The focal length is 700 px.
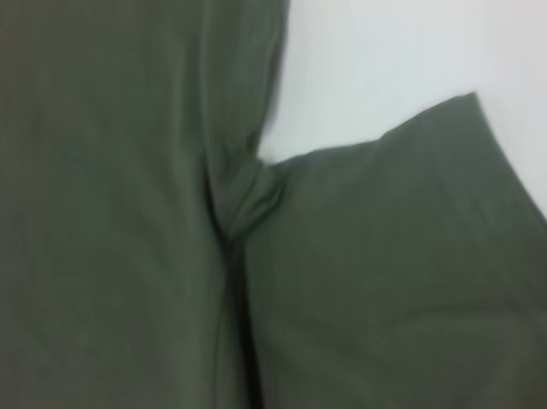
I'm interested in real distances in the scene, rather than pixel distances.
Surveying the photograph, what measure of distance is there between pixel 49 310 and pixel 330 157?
0.126m

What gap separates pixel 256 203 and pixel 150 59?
0.294 ft

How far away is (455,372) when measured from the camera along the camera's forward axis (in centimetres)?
22.0

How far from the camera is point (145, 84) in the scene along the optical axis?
0.303m

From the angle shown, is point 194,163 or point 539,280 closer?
point 539,280

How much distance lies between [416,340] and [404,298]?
15 millimetres

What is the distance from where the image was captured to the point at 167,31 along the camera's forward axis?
1.013 feet

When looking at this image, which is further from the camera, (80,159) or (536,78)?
(80,159)

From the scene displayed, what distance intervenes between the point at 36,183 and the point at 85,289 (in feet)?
0.194

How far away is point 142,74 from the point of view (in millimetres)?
305

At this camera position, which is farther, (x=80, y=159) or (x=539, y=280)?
(x=80, y=159)

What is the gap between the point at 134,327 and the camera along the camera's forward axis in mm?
258

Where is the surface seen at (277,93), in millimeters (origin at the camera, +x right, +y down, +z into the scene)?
(2, -45, 284)

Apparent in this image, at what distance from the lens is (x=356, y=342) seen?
0.236m

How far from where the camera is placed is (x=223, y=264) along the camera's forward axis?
0.255m

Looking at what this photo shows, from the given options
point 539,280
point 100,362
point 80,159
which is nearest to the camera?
point 539,280

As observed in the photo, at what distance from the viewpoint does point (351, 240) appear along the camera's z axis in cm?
25.0

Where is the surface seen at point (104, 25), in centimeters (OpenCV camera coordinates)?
(-7.7, -8.2, 32.5)

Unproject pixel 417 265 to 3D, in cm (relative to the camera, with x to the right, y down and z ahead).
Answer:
(4.9, 2.1, 23.9)

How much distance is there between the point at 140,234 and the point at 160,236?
10 millimetres

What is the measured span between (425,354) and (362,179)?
0.068m

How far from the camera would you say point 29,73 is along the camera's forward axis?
33.1 centimetres

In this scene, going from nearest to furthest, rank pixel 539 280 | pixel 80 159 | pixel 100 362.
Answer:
pixel 539 280 → pixel 100 362 → pixel 80 159
